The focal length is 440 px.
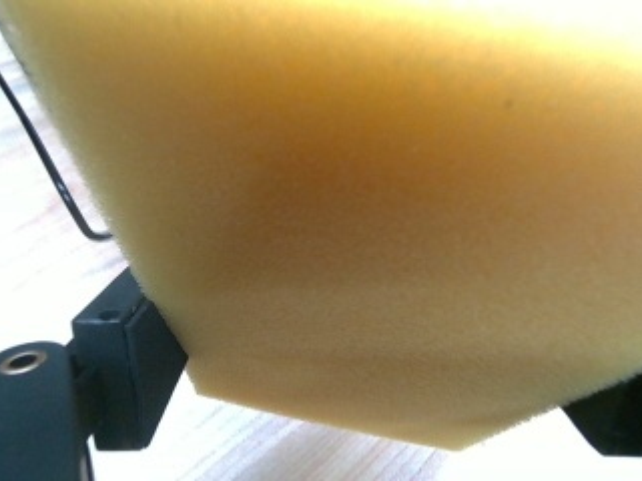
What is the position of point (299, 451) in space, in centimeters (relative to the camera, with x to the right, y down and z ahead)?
(-0.8, 8.1, 16.5)

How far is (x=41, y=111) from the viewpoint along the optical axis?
0.262m

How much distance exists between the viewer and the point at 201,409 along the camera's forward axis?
0.561ft

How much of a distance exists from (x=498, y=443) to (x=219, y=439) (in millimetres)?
109

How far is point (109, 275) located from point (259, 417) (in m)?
0.097

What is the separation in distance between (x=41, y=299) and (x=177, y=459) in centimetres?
9.7

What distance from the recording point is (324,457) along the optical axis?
0.165 m

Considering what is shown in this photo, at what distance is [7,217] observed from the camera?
21.6 cm

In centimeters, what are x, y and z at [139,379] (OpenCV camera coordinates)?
(-2.8, 2.2, 6.7)

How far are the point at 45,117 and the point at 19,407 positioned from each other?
262mm

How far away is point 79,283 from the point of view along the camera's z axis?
198mm

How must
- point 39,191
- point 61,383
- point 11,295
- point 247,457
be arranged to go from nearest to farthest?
point 61,383 → point 247,457 → point 11,295 → point 39,191

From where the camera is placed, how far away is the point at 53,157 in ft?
0.793

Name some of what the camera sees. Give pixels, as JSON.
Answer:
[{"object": "yellow sponge", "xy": [406, 211]}, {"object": "wire rack", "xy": [33, 141]}]

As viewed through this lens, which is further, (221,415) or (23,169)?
(23,169)

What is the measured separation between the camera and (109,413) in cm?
6.8

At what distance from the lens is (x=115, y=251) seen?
0.209 metres

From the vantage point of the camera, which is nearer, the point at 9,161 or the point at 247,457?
the point at 247,457
